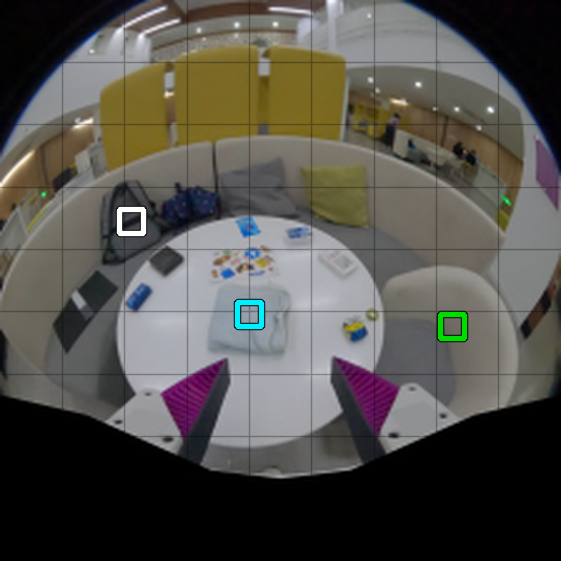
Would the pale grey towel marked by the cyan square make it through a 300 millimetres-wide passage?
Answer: yes
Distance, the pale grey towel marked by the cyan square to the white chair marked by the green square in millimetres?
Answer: 830
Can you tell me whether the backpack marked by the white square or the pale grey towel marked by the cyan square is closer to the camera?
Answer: pale grey towel
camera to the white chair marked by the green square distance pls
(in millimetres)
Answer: 700
